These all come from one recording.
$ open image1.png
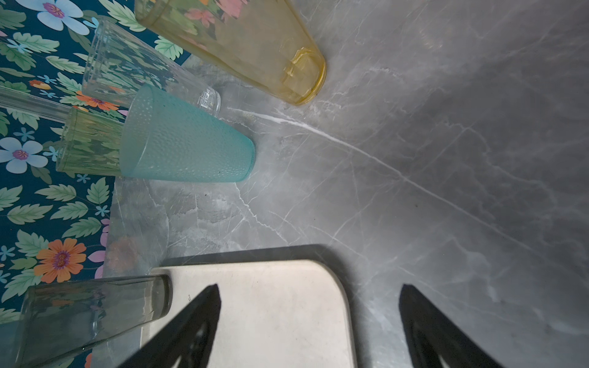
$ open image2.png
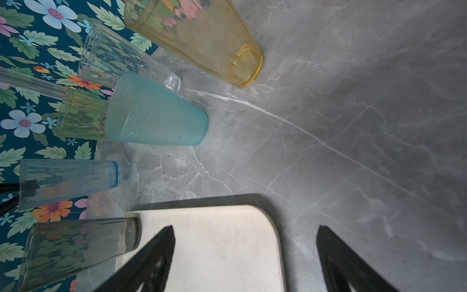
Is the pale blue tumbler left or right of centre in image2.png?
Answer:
left
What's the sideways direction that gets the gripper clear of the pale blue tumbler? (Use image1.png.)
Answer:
right
